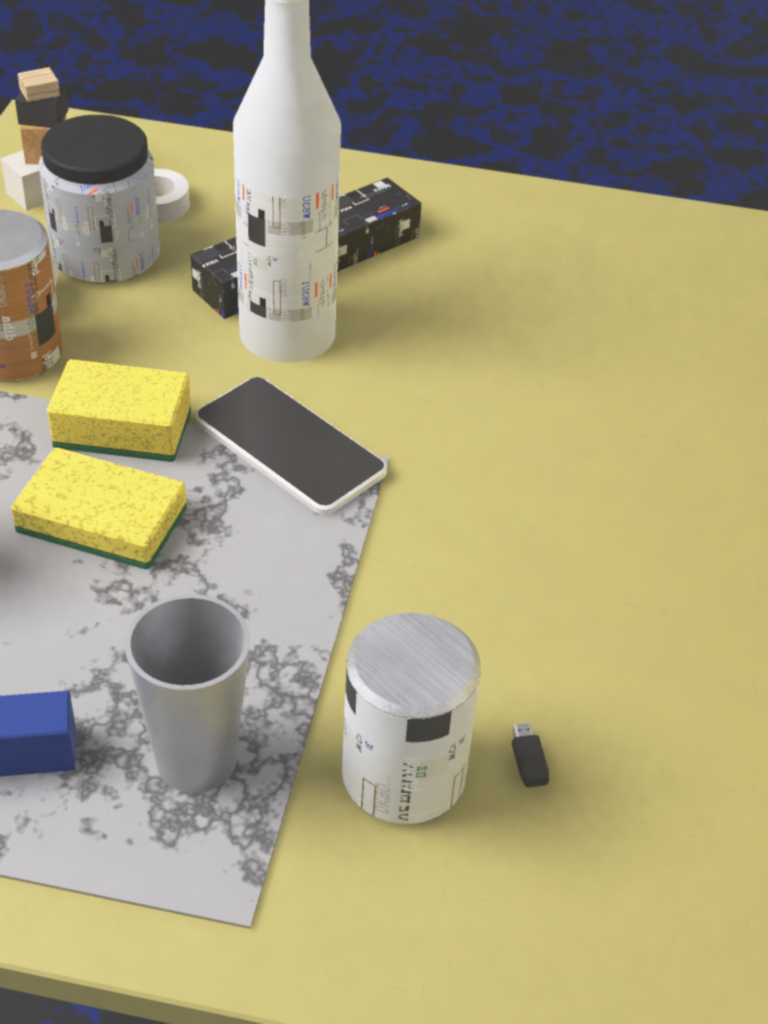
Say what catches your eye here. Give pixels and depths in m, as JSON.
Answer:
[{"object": "can", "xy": [409, 716], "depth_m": 0.808}, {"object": "sponge", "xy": [120, 410], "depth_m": 1.069}]

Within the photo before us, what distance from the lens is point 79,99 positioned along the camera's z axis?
120.42 inches

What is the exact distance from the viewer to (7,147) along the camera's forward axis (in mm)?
1374

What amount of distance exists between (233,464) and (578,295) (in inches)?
13.67

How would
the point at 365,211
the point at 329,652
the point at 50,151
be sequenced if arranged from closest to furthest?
1. the point at 329,652
2. the point at 50,151
3. the point at 365,211

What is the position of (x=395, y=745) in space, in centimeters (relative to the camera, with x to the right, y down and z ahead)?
(0.6, 12.7, 82.8)

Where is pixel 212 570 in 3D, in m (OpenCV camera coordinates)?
(-0.115, 0.039, 1.016)

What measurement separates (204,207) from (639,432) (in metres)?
0.444

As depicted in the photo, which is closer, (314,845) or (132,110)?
(314,845)

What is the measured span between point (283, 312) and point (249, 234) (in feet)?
0.222

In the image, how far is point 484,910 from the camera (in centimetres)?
84.8

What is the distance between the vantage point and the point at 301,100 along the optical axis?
1035 millimetres

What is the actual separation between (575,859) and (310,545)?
0.289m

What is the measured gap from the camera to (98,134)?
1194 millimetres

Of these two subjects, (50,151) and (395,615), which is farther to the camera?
(50,151)

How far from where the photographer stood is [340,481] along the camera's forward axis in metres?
1.070

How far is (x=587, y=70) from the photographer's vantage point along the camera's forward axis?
323.2cm

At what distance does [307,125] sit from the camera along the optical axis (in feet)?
3.420
